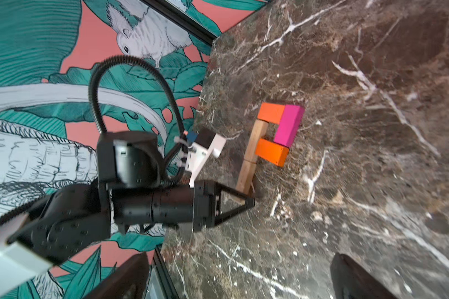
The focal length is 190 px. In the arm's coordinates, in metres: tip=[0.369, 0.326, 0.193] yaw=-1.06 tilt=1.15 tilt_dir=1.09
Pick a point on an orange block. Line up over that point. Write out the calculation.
Orange block: at (271, 113)
Going straight down, the gripper lands at: (368, 253)
Offset right in the image ≈ -0.094 m
Offset up in the image ≈ 0.204 m
Image right, in the arm's axes = (cos(yaw), sin(yaw)) = (cos(-1.06), sin(-1.06)) = (0.489, -0.872)
Image up, in the arm's axes = (-sin(yaw), cos(yaw)) = (0.872, 0.489)
Move = offset right · image right + offset up · image up = -0.094 · (0.489, -0.872) + 0.204 · (0.872, 0.489) = (0.132, 0.182) m
Goal = tip + move = (0.369, 0.326) + (0.132, 0.182) = (0.501, 0.508) m
Length of the move = √(0.132² + 0.182²) = 0.225 m
Lined up before the move (within 0.02 m)? 0.225 ≥ 0.02, so no
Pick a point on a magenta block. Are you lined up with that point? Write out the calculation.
Magenta block: at (287, 125)
Going straight down, the gripper lands at: (368, 253)
Offset right in the image ≈ -0.064 m
Offset up in the image ≈ 0.168 m
Image right, in the arm's axes = (cos(yaw), sin(yaw)) = (cos(-1.06), sin(-1.06)) = (0.489, -0.872)
Image up, in the arm's axes = (-sin(yaw), cos(yaw)) = (0.872, 0.489)
Move = offset right · image right + offset up · image up = -0.064 · (0.489, -0.872) + 0.168 · (0.872, 0.489) = (0.115, 0.138) m
Goal = tip + move = (0.369, 0.326) + (0.115, 0.138) = (0.484, 0.464) m
Length of the move = √(0.115² + 0.138²) = 0.180 m
Lined up (within 0.02 m)? 0.180 ≥ 0.02, so no
